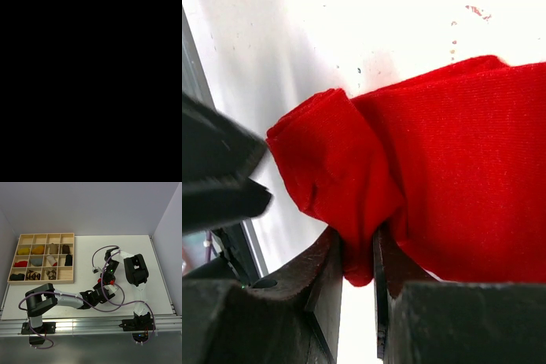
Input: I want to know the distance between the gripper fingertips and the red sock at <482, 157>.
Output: 70mm
